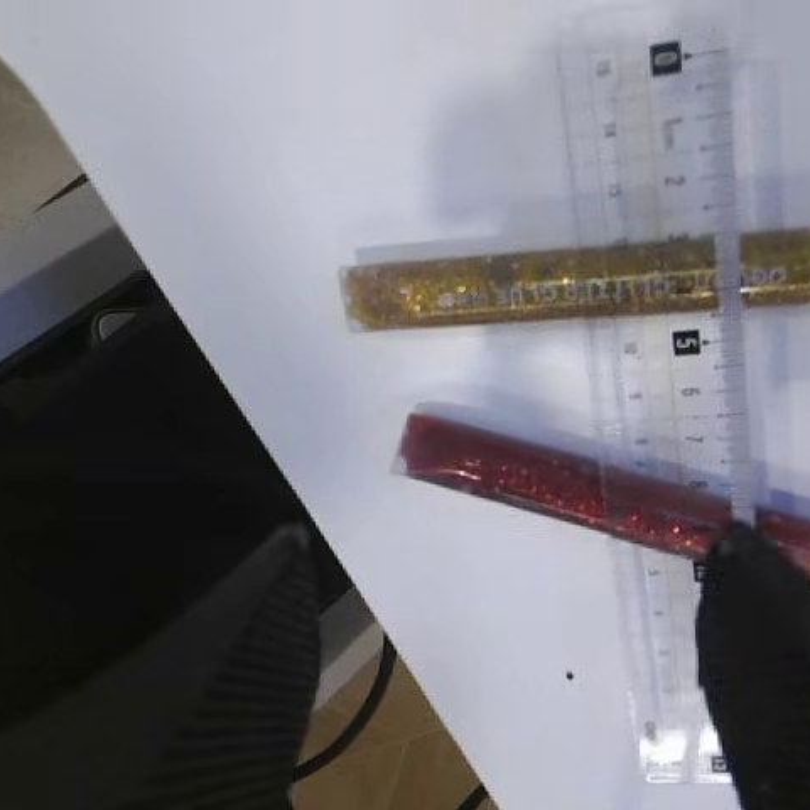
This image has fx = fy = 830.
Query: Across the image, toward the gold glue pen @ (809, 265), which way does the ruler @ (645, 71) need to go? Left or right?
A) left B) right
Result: B
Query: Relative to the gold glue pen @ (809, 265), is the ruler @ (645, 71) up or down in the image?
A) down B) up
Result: B
